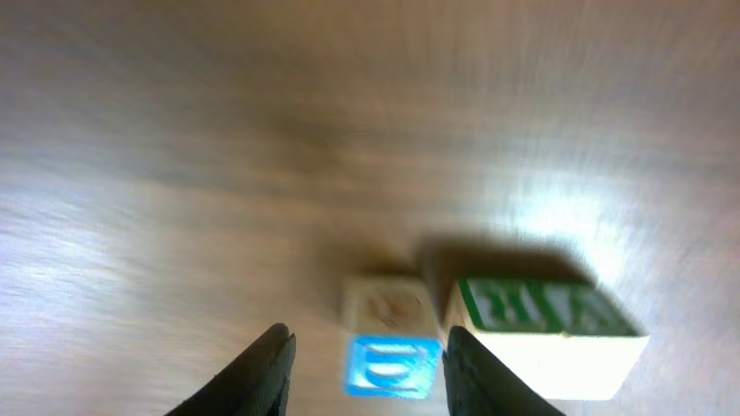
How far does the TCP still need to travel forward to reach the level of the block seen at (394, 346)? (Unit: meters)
The approach depth from the fingertips to the block seen at (394, 346) is about 0.014 meters.

